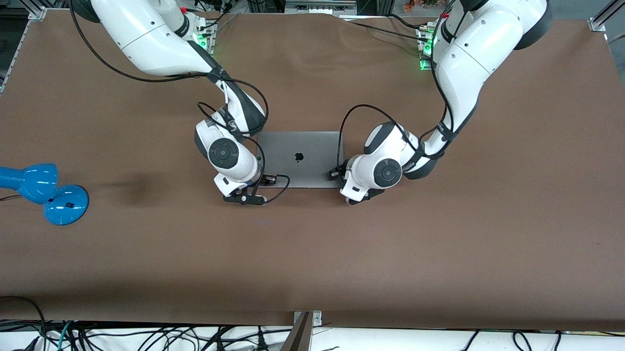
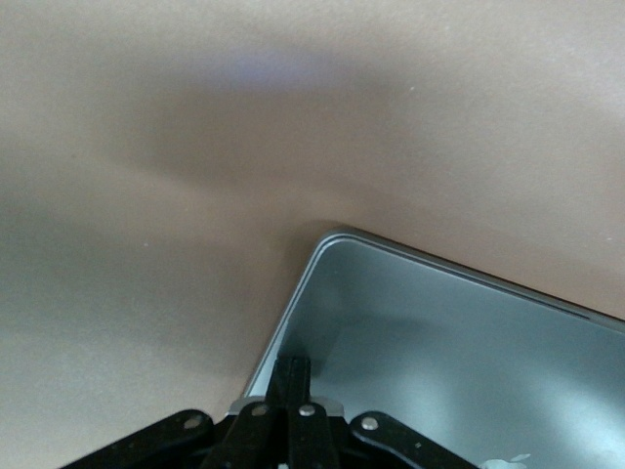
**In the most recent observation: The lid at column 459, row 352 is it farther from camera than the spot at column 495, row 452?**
no

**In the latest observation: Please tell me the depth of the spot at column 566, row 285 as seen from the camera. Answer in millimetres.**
The depth is 160 mm.

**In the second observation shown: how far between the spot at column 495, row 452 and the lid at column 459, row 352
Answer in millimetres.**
97 mm

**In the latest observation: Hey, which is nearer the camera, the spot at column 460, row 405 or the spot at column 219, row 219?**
The spot at column 219, row 219 is closer.

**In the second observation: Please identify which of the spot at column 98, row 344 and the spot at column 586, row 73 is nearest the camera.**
The spot at column 586, row 73, I think.

